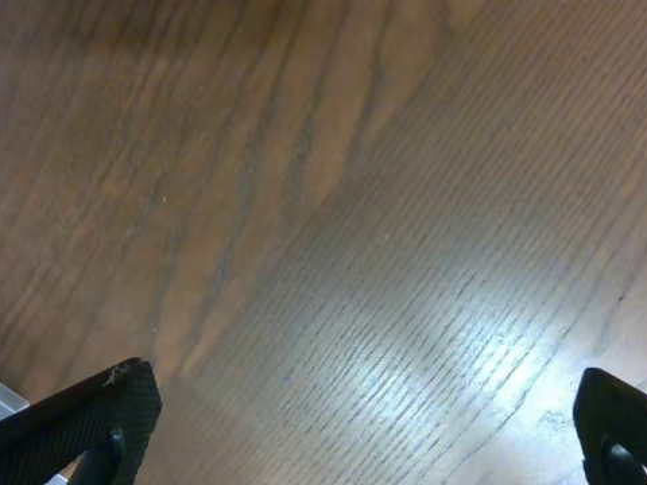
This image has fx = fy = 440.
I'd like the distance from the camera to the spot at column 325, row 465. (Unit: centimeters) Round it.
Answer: 26 cm
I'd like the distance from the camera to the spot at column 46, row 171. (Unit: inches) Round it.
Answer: 9 in
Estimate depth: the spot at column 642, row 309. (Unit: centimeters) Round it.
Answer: 23 cm
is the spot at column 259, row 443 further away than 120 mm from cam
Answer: Yes
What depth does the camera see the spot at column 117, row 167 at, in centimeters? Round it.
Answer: 21 cm
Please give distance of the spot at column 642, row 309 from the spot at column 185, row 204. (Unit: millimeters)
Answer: 251 mm
